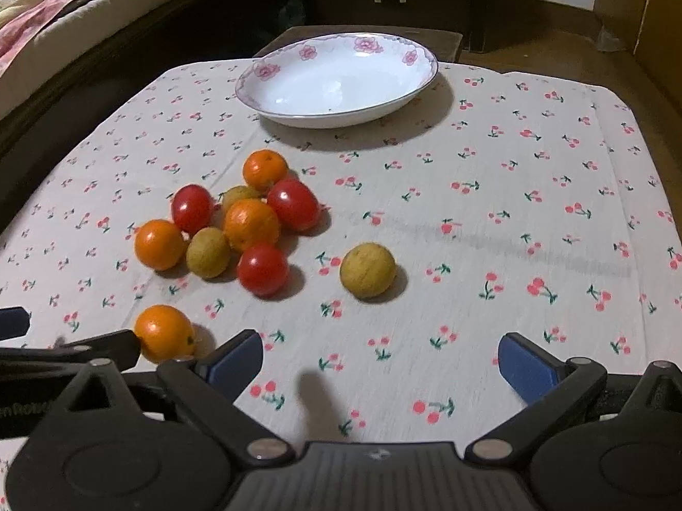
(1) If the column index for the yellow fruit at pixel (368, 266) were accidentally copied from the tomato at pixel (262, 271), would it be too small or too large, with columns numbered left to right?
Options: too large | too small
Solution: too small
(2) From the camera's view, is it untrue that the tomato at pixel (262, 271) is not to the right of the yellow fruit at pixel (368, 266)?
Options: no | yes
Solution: no
